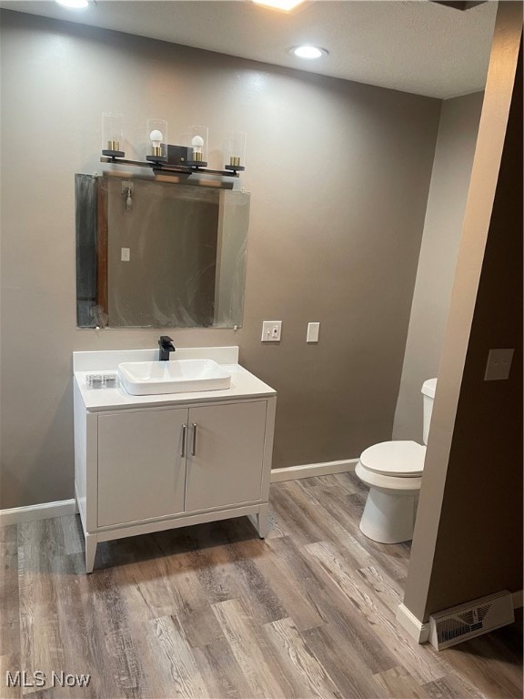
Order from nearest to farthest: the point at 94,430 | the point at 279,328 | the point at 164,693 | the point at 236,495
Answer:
the point at 164,693 < the point at 94,430 < the point at 236,495 < the point at 279,328

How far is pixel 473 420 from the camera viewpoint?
6.15 feet

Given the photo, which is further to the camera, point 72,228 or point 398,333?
point 398,333

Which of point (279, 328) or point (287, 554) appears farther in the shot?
point (279, 328)

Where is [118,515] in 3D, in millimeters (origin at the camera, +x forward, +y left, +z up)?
(2277, 637, -738)

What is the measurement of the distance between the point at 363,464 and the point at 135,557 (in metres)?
1.21

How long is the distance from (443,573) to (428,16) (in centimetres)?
211

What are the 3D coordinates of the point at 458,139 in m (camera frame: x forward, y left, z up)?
(2.91, -1.12, 1.19)

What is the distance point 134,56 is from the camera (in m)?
2.33

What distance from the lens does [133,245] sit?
8.27 ft

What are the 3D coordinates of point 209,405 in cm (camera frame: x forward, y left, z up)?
(233, 24, -25)

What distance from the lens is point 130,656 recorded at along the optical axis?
1.86 metres

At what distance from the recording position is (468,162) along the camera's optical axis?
9.37 ft

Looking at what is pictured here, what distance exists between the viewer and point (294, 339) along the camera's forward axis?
9.96ft

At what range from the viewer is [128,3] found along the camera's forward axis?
198 centimetres

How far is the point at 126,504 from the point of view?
7.48 feet

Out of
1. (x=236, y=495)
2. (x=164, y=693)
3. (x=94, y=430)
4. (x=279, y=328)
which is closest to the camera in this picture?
(x=164, y=693)

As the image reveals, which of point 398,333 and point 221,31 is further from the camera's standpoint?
point 398,333

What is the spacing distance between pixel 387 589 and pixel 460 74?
97.6 inches

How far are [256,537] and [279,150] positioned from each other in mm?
2032

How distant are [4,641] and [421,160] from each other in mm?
3155

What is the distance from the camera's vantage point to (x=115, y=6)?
202 centimetres

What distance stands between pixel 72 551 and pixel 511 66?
2.61m
